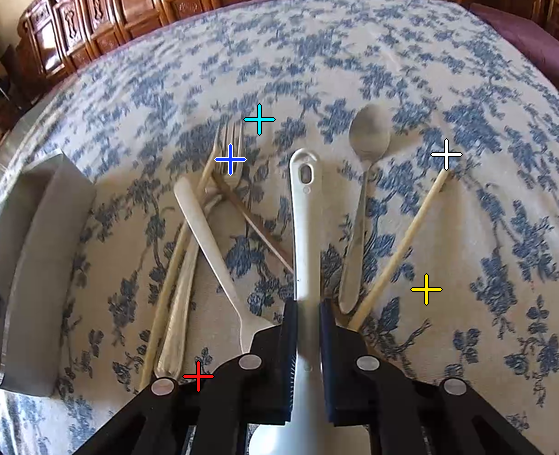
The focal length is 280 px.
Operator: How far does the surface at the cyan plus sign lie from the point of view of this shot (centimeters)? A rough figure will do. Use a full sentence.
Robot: The camera's distance to the surface at the cyan plus sign comes out to 23cm.
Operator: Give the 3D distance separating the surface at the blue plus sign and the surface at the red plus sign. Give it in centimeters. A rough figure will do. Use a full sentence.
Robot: As the crow flies, the surface at the blue plus sign to the surface at the red plus sign is 15cm.
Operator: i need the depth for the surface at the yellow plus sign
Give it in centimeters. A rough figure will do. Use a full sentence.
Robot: In camera coordinates, the surface at the yellow plus sign has a depth of 13cm.
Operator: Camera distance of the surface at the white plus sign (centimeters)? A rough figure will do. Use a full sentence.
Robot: The camera is separated from the surface at the white plus sign by 17cm.
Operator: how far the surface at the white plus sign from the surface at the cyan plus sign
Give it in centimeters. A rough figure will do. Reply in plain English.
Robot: Straight-line distance, the surface at the white plus sign to the surface at the cyan plus sign: 15cm.
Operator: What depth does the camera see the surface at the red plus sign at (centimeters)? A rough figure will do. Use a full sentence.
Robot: The distance from the camera to the surface at the red plus sign is 13cm.
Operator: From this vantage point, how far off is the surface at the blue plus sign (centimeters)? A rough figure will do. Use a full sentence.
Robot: The depth of the surface at the blue plus sign is 21cm.
